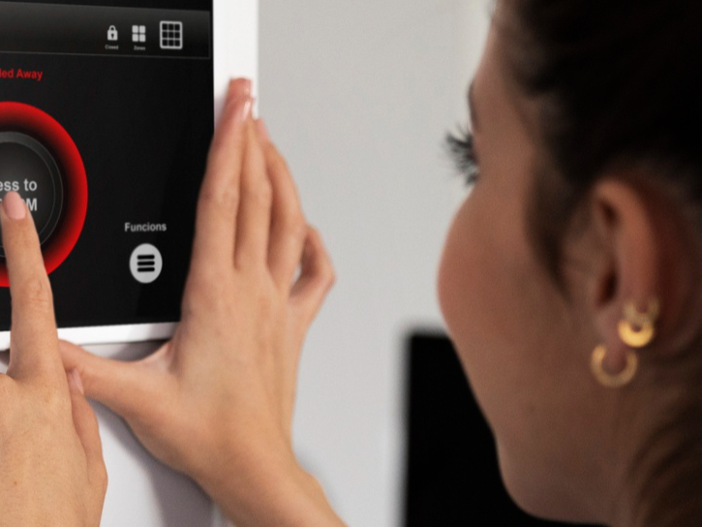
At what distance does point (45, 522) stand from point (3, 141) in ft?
0.52

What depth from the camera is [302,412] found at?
2417 millimetres

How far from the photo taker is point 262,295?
0.70 meters

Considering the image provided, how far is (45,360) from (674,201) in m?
0.27

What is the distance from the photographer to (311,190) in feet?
7.95

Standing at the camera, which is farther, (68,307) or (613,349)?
(68,307)

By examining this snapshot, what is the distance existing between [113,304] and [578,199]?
221 millimetres

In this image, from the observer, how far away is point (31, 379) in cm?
60

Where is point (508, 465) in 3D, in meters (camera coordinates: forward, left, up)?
(0.62, -0.07, -0.08)

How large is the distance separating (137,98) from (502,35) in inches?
6.4

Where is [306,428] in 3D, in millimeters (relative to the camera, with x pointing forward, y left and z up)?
(2431, 75, -275)

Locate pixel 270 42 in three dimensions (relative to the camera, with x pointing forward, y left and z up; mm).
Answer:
(2330, 128, 348)

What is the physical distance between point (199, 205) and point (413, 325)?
1.89m

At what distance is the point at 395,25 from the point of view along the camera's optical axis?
2485mm

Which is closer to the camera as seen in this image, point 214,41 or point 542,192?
point 542,192

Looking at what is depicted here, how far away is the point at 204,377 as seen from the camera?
2.18 feet

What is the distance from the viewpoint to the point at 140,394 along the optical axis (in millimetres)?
645

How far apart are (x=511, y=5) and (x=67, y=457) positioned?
0.84ft

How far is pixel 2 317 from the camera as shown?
2.03 ft

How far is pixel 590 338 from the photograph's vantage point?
0.55m
